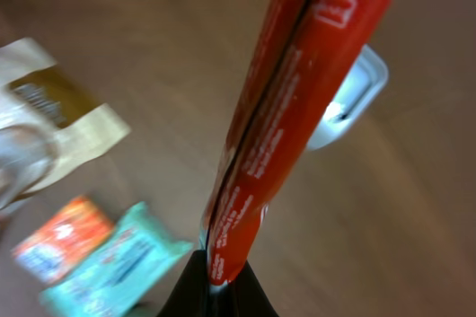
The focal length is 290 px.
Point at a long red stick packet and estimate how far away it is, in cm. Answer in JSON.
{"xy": [284, 117], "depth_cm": 5.9}
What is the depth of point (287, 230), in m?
0.384
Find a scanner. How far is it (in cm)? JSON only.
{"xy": [353, 94], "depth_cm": 36.3}
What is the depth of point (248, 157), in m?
0.063
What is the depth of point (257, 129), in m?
0.061
